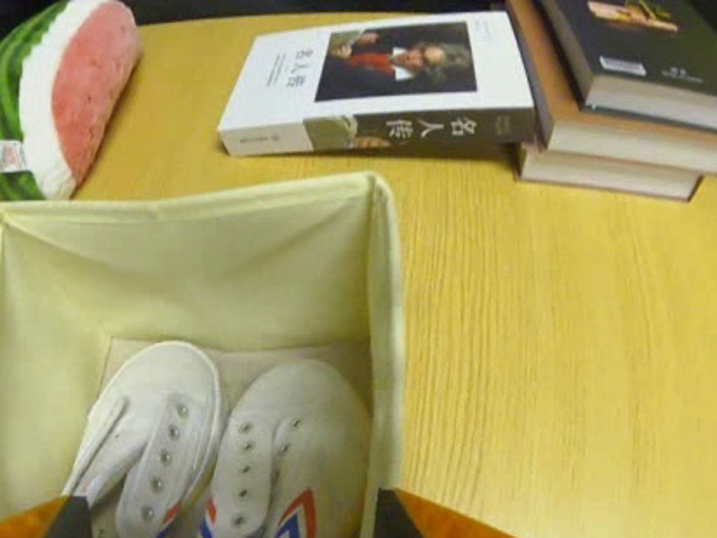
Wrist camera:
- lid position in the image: no lid in view
- est. distance the spot at <265, 293> to the watermelon slice toy at <54, 94>: 0.311 m
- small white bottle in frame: no
- the cream cloth storage box at <187, 274> z-depth: 0.272 m
